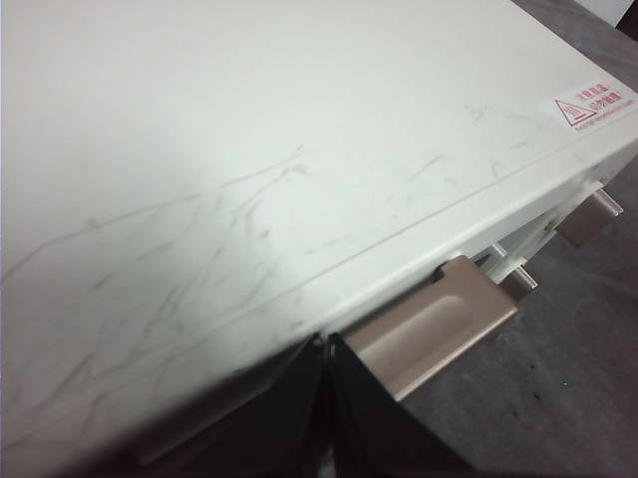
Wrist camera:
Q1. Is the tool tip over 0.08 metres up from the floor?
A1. yes

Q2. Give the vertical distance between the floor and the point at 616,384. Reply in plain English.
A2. It's 0.000 metres up.

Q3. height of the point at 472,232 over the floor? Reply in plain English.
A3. Its height is 0.205 metres.

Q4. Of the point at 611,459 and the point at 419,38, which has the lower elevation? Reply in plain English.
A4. The point at 611,459 is lower.

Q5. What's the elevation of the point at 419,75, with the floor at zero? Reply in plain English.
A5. Its height is 0.207 metres.

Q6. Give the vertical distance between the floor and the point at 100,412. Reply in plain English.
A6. It's 0.204 metres up.

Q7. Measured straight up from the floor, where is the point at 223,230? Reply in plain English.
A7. Its height is 0.206 metres.

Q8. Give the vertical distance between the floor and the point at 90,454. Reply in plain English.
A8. Its height is 0.201 metres.

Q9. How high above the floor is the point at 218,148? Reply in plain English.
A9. It's 0.206 metres up.

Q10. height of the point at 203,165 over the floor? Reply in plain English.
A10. It's 0.206 metres up.

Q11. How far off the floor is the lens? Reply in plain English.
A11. It's 0.315 metres up.

